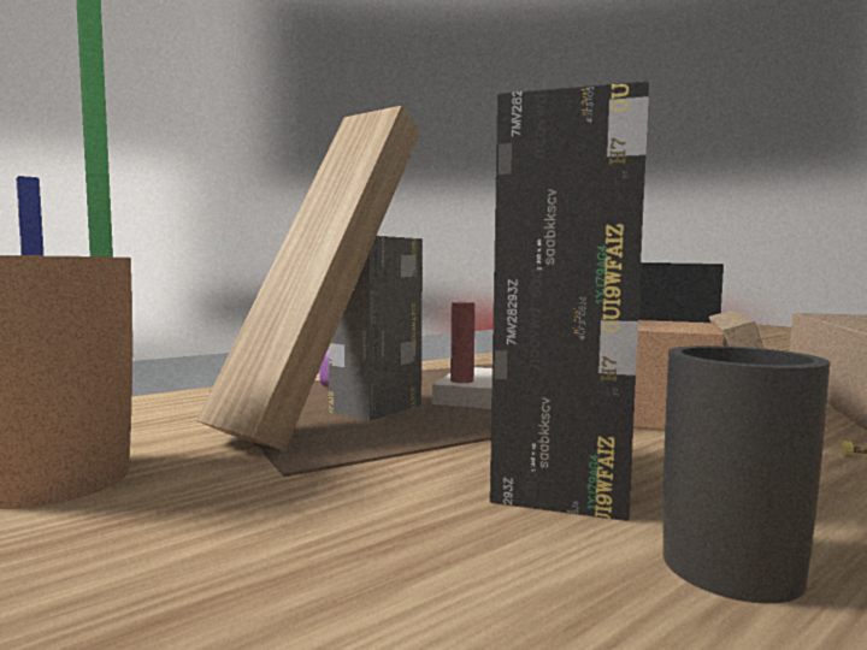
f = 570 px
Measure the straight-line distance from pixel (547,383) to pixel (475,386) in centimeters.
Around 19 cm

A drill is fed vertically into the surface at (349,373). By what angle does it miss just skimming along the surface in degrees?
Around 0°

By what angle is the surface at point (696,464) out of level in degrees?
Around 89°

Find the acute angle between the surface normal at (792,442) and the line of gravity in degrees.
Around 89°

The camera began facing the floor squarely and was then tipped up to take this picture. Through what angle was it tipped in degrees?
Around 84°

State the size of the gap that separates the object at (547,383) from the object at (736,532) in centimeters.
Around 2 cm

